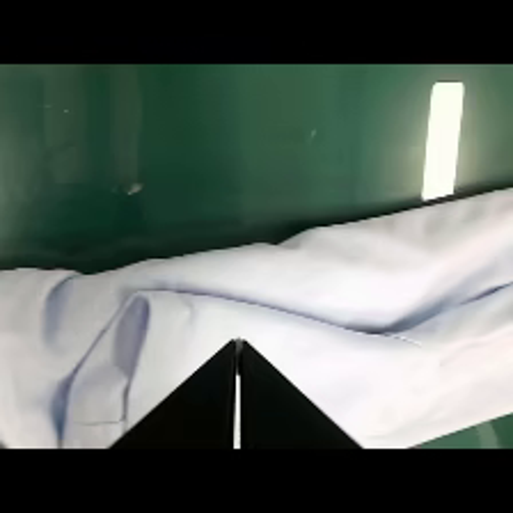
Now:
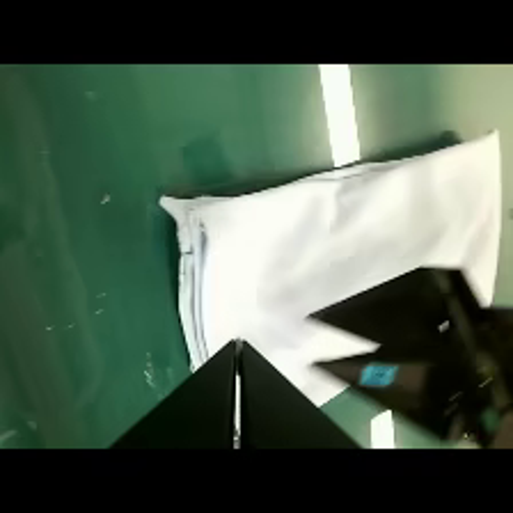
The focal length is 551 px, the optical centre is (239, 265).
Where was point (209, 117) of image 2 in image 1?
[281, 108]
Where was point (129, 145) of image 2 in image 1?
[168, 123]
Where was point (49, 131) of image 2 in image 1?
[64, 83]
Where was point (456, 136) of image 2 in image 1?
out of view
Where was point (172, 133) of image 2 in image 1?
[229, 119]
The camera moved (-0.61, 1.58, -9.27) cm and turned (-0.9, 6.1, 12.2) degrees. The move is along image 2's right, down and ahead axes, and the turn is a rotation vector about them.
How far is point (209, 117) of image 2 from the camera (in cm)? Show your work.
Match in image 1: (281, 108)
Lens distortion: small
Without the rotation = (281, 108) rotated by (0.9, -6.1, -12.2) degrees = (188, 99)
Disparity in x = 188 − 209 = -21 px
Pixels from centre = 188 − 239 = -51 px
Depth = (focal length × move right − pixels from centre × move ahead) ÷ disparity = (551 × (-0.61) − (-51) × (-9.27)) ÷ (-21) = (-336.11 − 472.77) ÷ (-21) = -808.88 ÷ (-21) = 38.5 cm
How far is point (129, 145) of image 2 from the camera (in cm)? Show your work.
Match in image 1: (168, 123)
Lens distortion: small
Without the rotation = (168, 123) rotated by (0.9, -6.1, -12.2) degrees = (77, 136)
Disparity in x = 77 − 129 = -52 px
Pixels from centre = 77 − 239 = -162 px
Depth = (focal length × move right − pixels from centre × move ahead) ÷ disparity = (551 × (-0.61) − (-162) × (-9.27)) ÷ (-52) = (-336.11 − 1501.74) ÷ (-52) = -1837.85 ÷ (-52) = 35.3 cm
